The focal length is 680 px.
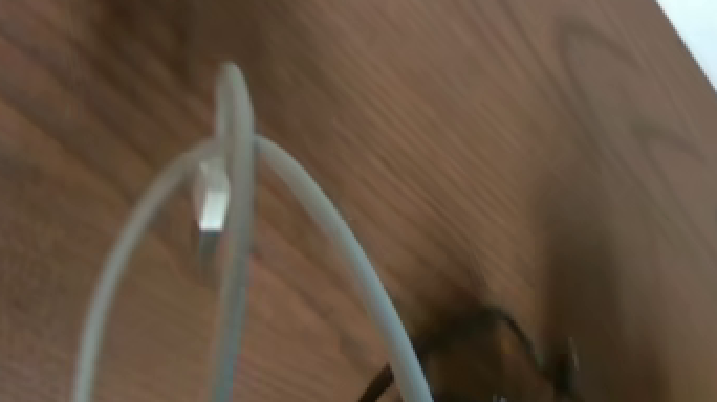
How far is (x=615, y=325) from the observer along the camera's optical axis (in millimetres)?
435

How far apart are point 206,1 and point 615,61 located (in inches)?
11.48

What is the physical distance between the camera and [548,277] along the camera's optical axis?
398 mm

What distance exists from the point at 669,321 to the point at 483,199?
0.215 m

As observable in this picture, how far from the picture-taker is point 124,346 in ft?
0.852

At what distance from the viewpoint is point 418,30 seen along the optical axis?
1.142ft

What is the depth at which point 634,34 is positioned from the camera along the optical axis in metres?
0.470

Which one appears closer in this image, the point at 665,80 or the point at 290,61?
the point at 290,61

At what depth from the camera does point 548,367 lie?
1.292ft

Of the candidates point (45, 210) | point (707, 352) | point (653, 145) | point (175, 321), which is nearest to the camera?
point (45, 210)

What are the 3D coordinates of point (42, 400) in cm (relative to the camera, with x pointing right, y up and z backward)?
(-10.2, -6.6, -24.4)

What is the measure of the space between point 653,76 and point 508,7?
0.534 ft

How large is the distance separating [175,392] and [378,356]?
94 mm

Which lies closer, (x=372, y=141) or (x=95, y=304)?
(x=95, y=304)

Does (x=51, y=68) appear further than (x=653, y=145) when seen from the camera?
No

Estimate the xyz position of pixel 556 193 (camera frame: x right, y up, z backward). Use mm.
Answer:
(122, 5, -407)

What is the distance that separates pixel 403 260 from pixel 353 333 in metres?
0.044

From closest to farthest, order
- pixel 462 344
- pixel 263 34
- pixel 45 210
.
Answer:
pixel 45 210 < pixel 263 34 < pixel 462 344

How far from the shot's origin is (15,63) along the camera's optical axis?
0.804ft

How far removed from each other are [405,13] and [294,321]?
161 millimetres

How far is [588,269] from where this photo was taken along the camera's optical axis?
42.1cm

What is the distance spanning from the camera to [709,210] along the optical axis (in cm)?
52.3

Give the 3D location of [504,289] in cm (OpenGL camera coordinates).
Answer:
(8.2, -5.0, -37.4)
